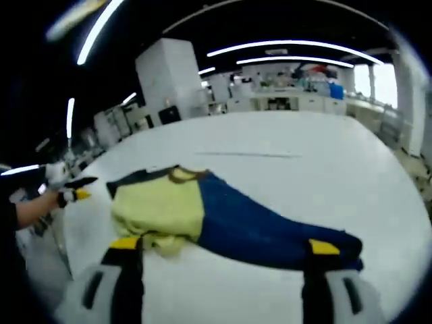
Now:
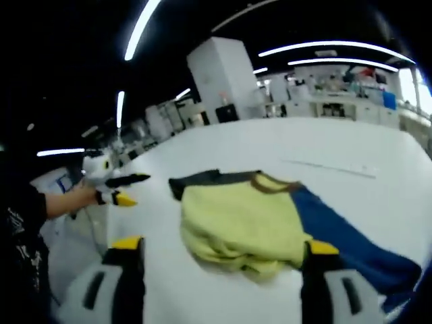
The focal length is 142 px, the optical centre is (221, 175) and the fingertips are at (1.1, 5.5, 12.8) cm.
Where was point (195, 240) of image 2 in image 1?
[117, 226]
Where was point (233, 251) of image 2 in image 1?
[139, 229]
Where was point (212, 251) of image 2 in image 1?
[127, 232]
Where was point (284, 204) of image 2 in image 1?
[191, 190]
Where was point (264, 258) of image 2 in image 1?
[165, 233]
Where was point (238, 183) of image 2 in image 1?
[158, 178]
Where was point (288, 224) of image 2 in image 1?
[191, 206]
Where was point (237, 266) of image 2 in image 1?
[149, 244]
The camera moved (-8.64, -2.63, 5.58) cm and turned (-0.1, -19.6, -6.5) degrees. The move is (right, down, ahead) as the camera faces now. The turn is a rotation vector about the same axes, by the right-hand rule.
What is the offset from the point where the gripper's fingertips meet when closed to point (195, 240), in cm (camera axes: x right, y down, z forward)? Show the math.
Match in image 1: (117, 226)
Lens distortion: too large to triangulate
Estimated depth ≈ 21.0 cm
Right of the camera ≈ -4.2 cm
Down from the camera ≈ 10.4 cm
Offset = (right, down, depth) - fingertips = (-4.2, 10.4, 21.0) - (1.1, 5.5, 12.8) = (-5.3, 4.9, 8.2) cm
Would closing now pinch that exact spot? no
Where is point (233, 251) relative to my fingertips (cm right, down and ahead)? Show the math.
Match in image 1: (139, 229)
Lens distortion: too large to triangulate
Estimated depth ≈ 17.3 cm
Right of the camera ≈ 1.6 cm
Down from the camera ≈ 10.2 cm
Offset = (right, down, depth) - fingertips = (1.6, 10.2, 17.3) - (1.1, 5.5, 12.8) = (0.5, 4.7, 4.5) cm
Would closing now pinch that exact spot? no
